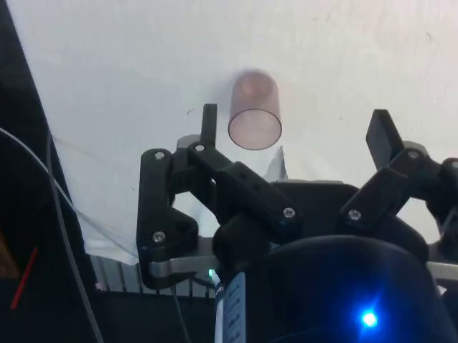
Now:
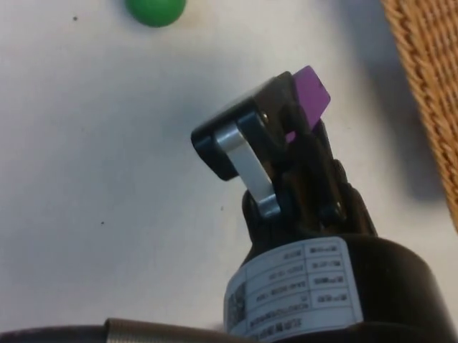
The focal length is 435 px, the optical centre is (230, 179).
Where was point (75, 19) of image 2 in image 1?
out of view
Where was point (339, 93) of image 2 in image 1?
out of view
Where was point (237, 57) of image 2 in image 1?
out of view
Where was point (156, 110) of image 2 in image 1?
out of view
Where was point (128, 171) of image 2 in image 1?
out of view
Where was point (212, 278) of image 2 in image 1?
[236, 21]
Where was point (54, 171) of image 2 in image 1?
out of view
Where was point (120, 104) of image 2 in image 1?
out of view
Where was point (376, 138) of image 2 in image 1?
out of view
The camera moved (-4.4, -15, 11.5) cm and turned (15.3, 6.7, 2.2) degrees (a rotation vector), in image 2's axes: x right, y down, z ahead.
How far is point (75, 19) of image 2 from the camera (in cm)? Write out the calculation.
Same point in image 1: out of view, so can't triangulate
Estimated depth ~ 31.8 cm
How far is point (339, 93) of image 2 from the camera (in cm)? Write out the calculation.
Same point in image 1: out of view, so can't triangulate
Estimated depth ~ 36.1 cm
